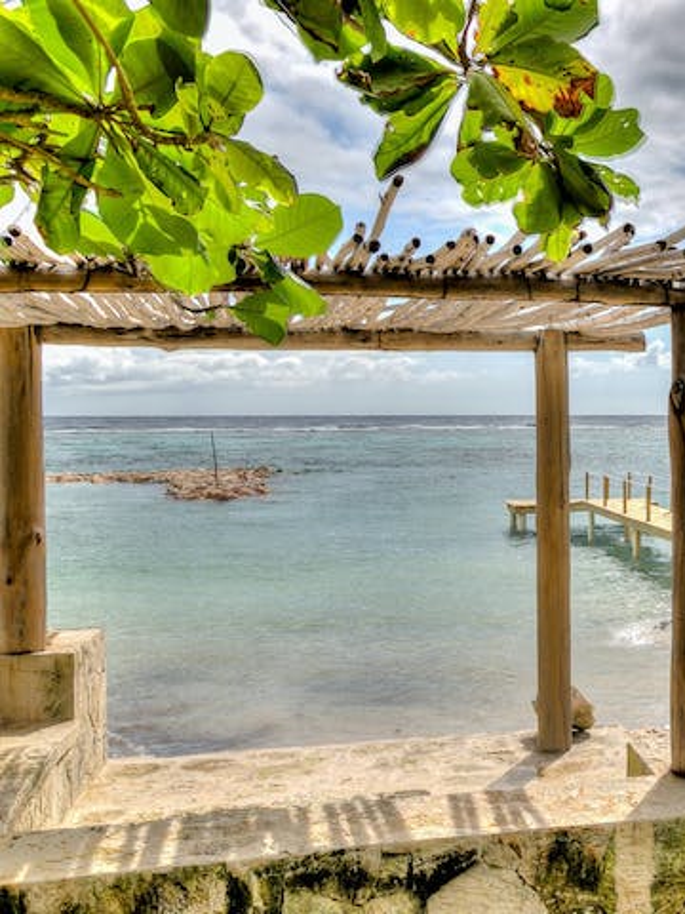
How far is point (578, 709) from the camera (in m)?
4.184
